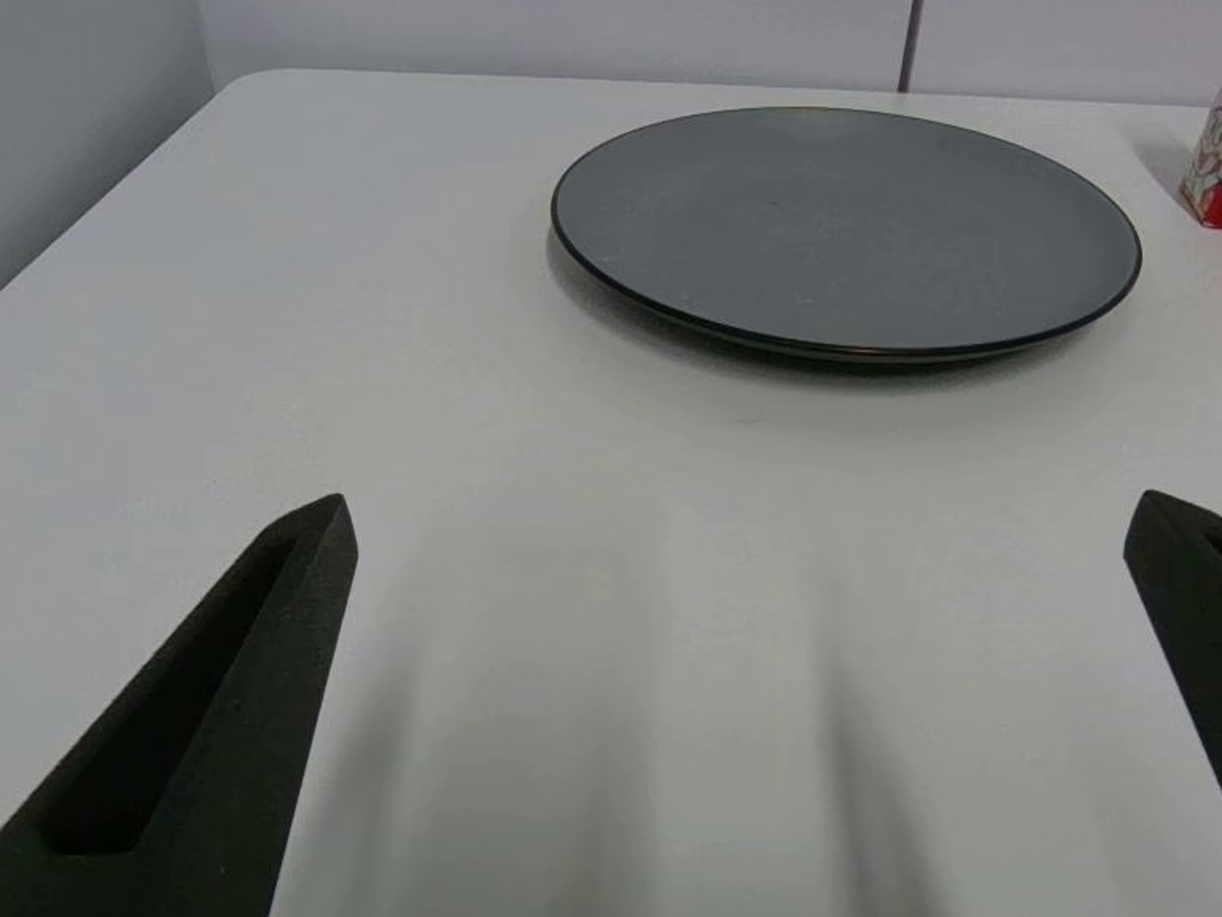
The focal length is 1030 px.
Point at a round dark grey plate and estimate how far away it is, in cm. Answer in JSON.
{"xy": [842, 234], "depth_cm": 41.9}
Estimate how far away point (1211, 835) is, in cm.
21.3
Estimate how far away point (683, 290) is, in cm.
37.3
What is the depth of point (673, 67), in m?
0.582
